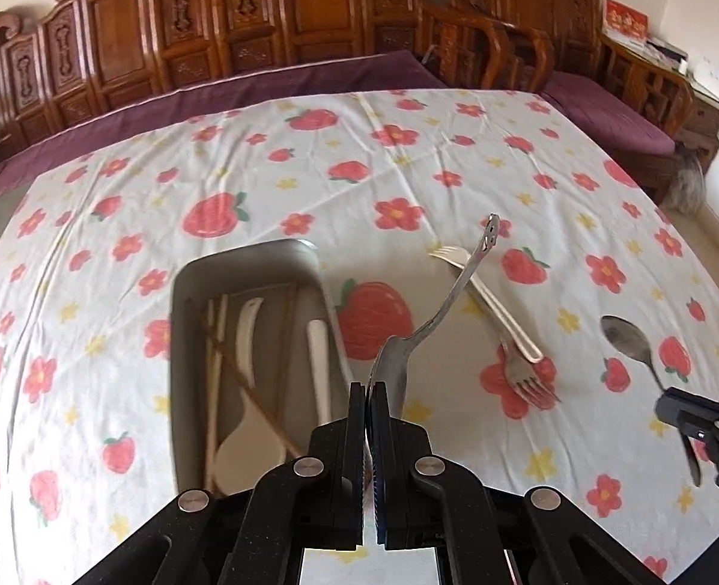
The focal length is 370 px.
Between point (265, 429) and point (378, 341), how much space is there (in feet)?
0.376

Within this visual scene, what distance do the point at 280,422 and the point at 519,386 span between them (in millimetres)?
187

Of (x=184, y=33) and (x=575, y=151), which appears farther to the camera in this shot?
(x=184, y=33)

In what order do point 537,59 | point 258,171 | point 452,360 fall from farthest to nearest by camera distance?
point 537,59 → point 258,171 → point 452,360

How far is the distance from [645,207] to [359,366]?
1.607 ft

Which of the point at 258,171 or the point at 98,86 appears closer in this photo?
the point at 258,171

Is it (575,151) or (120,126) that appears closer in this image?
(575,151)

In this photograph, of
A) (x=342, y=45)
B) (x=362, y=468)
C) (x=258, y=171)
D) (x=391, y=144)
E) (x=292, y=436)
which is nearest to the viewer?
(x=362, y=468)

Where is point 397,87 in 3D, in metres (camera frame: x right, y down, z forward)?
(0.099, -0.551, 0.883)

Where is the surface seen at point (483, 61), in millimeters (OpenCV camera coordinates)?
(304, -577, 750)

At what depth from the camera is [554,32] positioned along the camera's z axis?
103.8cm

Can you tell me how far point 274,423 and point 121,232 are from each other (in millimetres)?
327

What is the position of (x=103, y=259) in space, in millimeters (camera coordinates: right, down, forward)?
(-305, -41, 364)

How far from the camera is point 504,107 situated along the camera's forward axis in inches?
23.22

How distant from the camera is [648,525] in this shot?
7.21 inches

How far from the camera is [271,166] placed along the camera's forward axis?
45.5cm

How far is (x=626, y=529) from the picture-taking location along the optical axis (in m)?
0.186

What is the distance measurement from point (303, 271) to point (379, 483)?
0.251m

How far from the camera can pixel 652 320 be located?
0.996 ft

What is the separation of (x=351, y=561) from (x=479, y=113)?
64.8 centimetres

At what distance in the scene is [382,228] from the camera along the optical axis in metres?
0.379

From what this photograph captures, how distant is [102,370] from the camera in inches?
10.95

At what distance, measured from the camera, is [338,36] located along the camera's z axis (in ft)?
3.332
